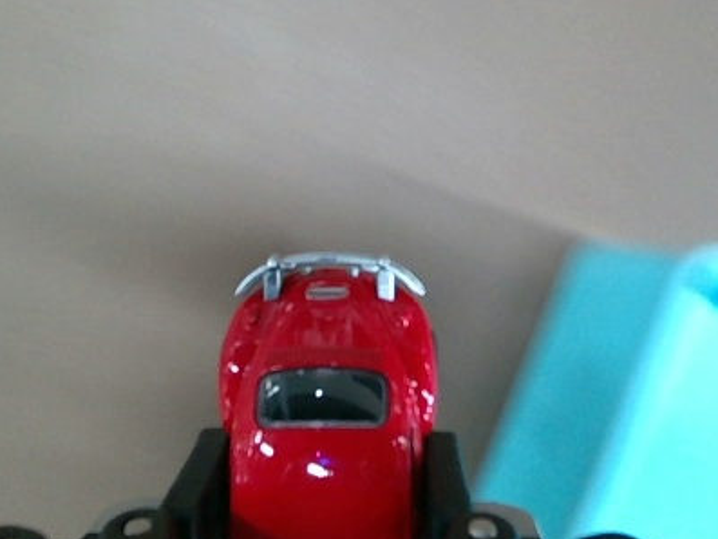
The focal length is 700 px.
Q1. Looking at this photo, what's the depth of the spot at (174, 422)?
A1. 29 cm or so.

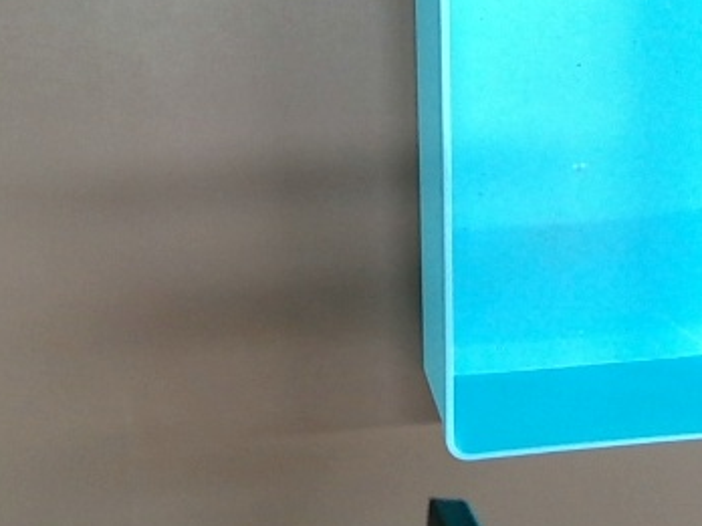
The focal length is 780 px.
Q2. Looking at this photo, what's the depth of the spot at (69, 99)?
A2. 50 cm or so.

